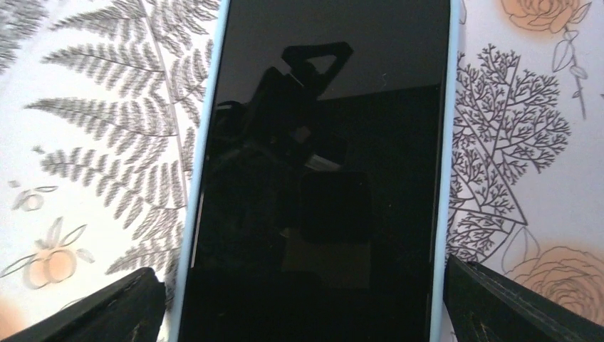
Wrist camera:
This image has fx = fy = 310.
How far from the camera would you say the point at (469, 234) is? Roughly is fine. Approximately 10 centimeters.
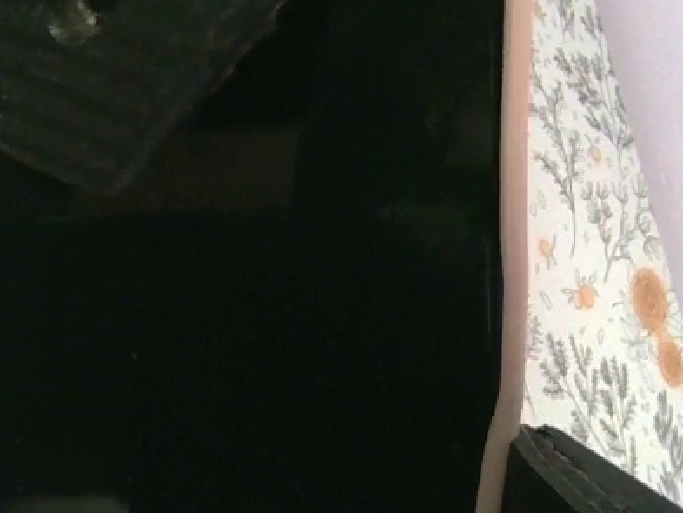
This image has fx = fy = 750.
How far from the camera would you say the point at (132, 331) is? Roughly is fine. Approximately 8 centimeters.
